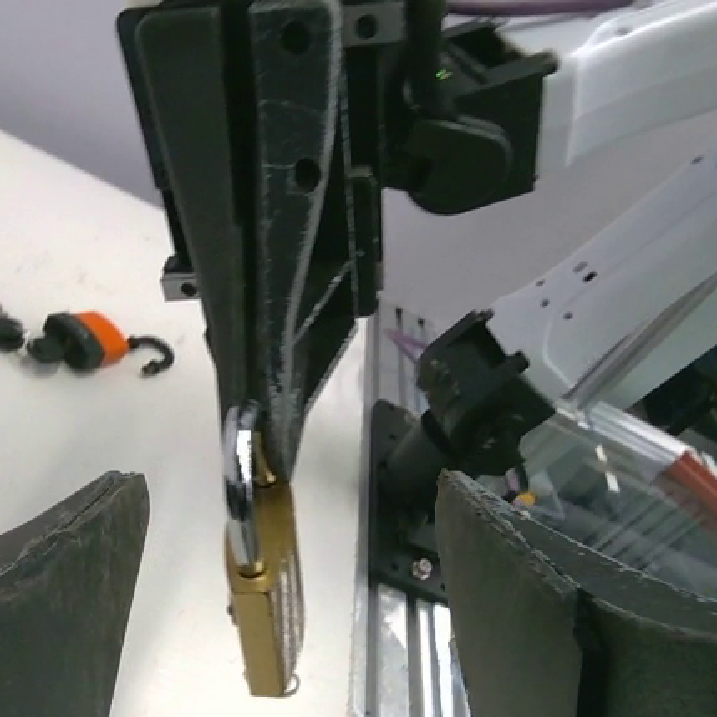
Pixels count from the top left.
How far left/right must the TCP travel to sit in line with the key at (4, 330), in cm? 19.0 to the left
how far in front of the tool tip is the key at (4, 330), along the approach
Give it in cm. 23.0
